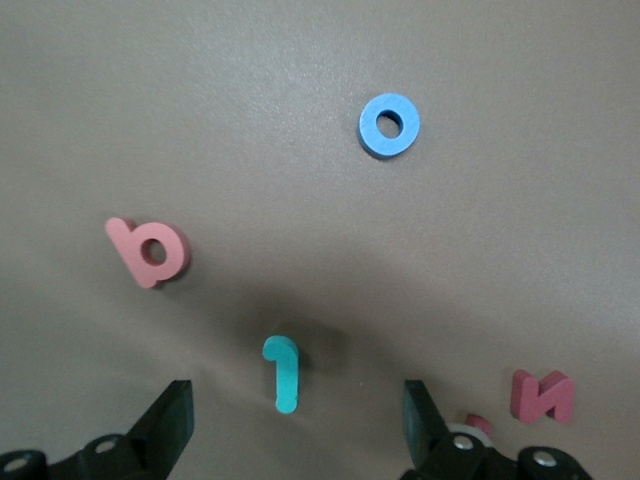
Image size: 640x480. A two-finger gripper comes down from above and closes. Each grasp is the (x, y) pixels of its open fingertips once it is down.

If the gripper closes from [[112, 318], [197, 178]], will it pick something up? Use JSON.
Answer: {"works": true}

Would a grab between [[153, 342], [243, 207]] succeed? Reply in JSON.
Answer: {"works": false, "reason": "slips"}

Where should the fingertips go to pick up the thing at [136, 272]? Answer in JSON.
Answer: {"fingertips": [[106, 268], [203, 216]]}

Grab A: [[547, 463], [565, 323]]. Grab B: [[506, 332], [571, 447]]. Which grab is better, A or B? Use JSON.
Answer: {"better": "A", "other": "slips"}

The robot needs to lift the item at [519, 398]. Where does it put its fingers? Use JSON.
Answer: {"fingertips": [[489, 395], [589, 393]]}

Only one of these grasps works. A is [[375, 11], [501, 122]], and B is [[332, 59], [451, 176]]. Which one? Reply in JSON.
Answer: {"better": "B", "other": "misses"}

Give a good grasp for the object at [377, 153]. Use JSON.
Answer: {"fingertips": [[348, 85], [422, 167]]}

